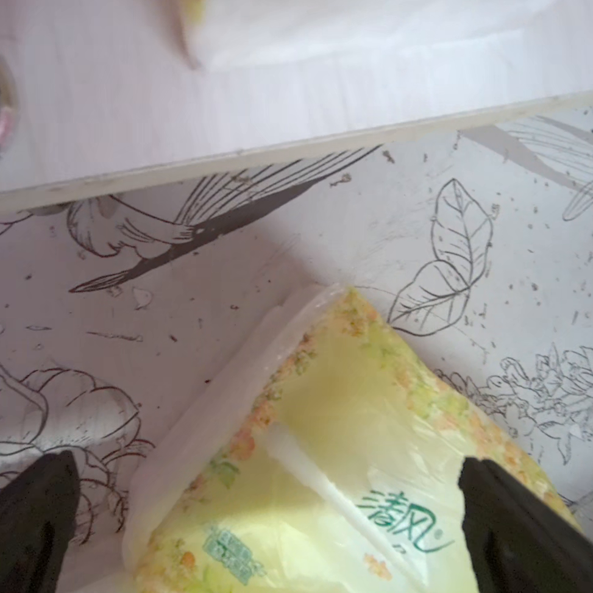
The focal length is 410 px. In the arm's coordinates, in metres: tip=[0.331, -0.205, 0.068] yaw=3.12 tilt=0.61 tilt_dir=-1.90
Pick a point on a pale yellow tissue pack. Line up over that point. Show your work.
Pale yellow tissue pack: at (237, 545)
Going straight down, the gripper lands at: (258, 453)
Gap right in the picture: about -0.005 m
Gap up in the picture: about -0.022 m
Picture right, in the arm's axes = (cos(yaw), sin(yaw)) = (cos(3.12), sin(3.12)) = (-1.000, 0.022)
Picture up, in the arm's axes = (-sin(yaw), cos(yaw)) = (-0.022, -1.000)
Move = gap right * picture right + gap up * picture up = -0.005 * (-1.000, 0.022) + (-0.022) * (-0.022, -1.000) = (0.005, 0.022) m
Goal = tip + move = (0.331, -0.205) + (0.005, 0.022) = (0.336, -0.183) m
Distance to move = sqrt(0.005^2 + 0.022^2) = 0.023 m
Lined up before the move (within 0.02 m)? 0.023 >= 0.02, so no
